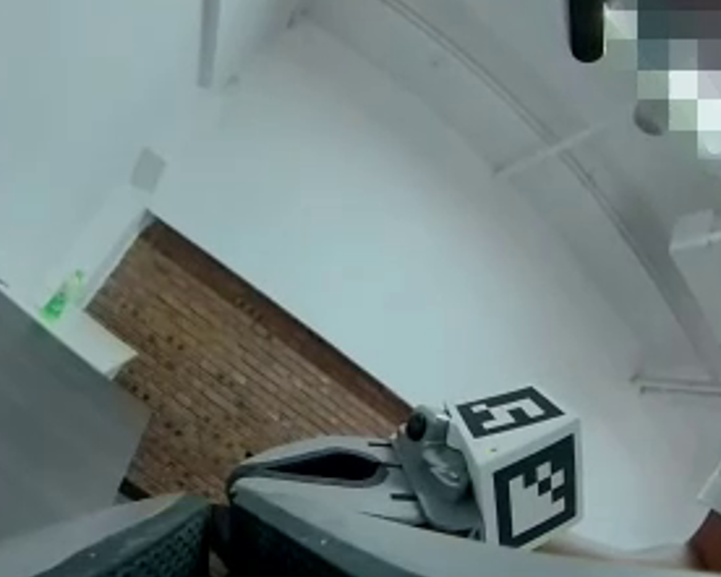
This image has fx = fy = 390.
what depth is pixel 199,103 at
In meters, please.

around 1.877m

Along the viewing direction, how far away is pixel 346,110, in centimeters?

around 225.7cm

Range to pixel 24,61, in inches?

around 24.6in

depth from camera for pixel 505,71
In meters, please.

around 2.137m

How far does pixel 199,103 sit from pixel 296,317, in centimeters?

around 126.2cm

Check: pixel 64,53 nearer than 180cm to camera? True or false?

true

